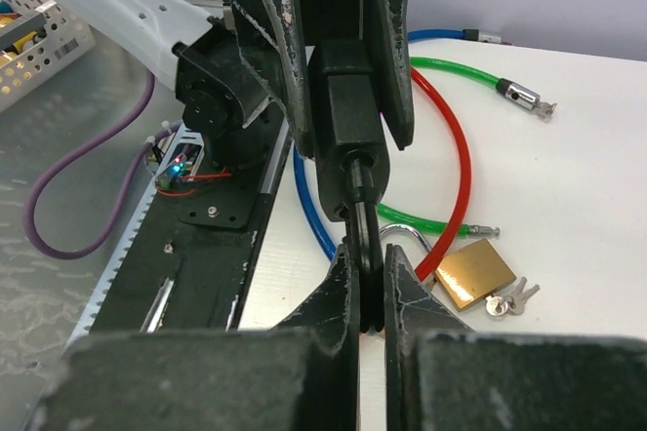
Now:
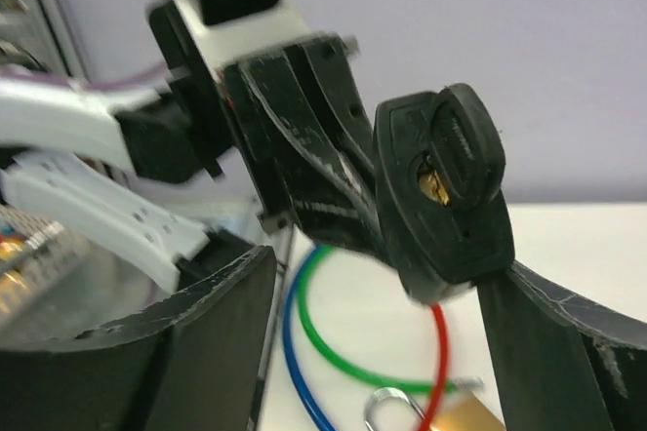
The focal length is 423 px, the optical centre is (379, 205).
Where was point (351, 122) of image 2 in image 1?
moved
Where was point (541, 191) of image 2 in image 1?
[608, 43]
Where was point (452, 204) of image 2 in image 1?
moved
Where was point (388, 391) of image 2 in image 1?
[399, 225]
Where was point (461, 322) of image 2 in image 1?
[490, 172]
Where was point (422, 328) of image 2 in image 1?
[444, 170]
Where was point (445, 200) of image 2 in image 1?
moved
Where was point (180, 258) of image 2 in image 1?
[177, 44]
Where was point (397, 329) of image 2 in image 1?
[418, 167]
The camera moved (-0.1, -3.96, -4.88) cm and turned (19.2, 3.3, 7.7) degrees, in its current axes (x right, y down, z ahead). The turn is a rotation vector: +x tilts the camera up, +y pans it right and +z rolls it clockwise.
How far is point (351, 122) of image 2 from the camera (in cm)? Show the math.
Match in image 1: it moved, so can't triangulate
Depth by eye: about 20.6 cm
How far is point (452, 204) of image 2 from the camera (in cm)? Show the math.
Match in image 1: it moved, so can't triangulate
Depth by eye: about 10.9 cm
